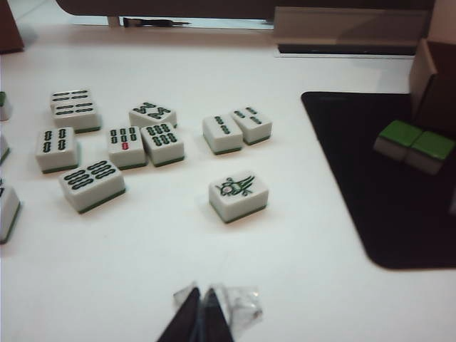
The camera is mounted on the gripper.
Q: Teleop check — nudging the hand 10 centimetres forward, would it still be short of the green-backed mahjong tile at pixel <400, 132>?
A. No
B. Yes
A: B
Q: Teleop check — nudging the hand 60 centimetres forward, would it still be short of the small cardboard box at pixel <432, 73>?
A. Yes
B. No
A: B
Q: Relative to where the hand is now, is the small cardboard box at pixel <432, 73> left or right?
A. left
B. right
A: B
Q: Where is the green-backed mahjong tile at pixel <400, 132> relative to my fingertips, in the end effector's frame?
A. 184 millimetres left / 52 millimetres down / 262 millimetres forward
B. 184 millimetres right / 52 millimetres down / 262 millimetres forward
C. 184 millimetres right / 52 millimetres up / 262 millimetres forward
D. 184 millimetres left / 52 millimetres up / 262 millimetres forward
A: B
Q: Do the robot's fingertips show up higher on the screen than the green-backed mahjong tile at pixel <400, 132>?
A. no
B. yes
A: A
